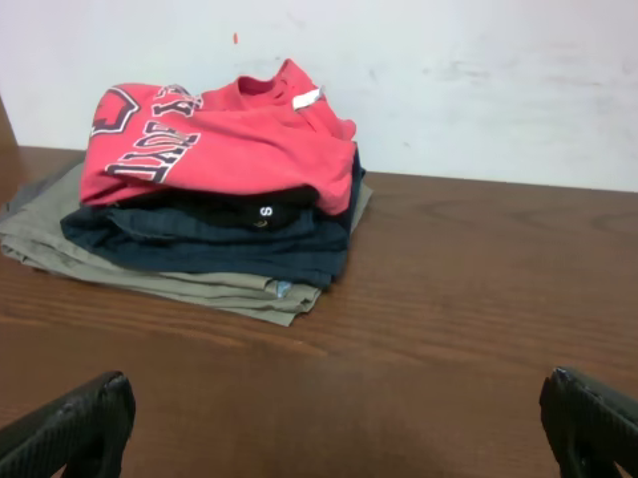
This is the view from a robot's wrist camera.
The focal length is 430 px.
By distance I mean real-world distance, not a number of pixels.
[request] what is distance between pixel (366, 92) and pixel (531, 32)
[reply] 20.5 centimeters
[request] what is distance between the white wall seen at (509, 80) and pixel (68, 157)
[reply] 61.3 centimeters
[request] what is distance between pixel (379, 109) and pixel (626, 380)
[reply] 41.0 centimeters
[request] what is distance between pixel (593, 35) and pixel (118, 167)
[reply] 52.4 centimeters
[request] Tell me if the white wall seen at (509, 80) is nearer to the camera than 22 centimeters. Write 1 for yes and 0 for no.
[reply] 0
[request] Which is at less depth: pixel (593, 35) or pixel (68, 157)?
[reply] pixel (593, 35)
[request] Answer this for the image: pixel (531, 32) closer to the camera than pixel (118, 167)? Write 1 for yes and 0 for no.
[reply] 0
